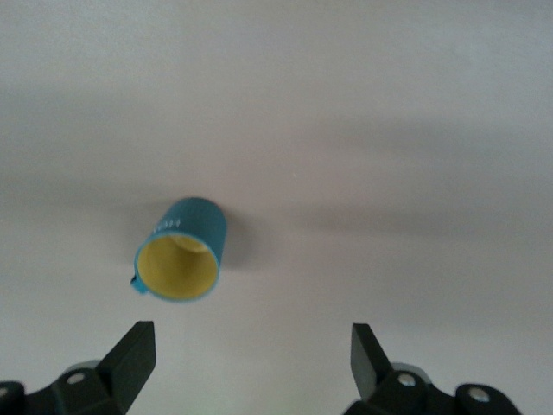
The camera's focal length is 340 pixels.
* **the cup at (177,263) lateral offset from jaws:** left: 11 centimeters
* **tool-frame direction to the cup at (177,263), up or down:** down
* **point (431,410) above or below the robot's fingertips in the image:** below
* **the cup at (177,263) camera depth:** 40 centimeters
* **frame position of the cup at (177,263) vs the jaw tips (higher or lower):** higher
